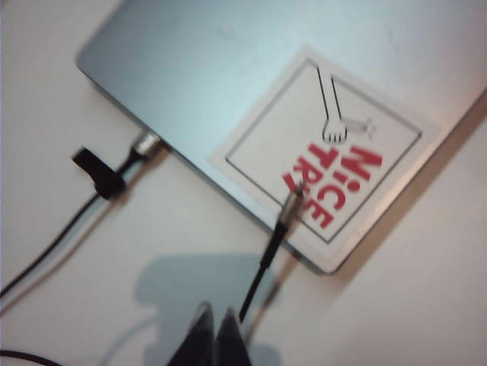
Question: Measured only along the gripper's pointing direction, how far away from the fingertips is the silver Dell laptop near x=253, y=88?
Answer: 14.5cm

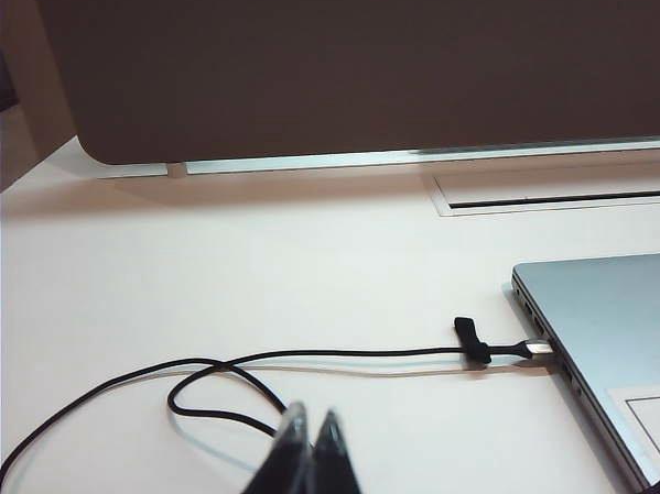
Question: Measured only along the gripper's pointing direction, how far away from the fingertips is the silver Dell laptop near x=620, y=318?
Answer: 19.7cm

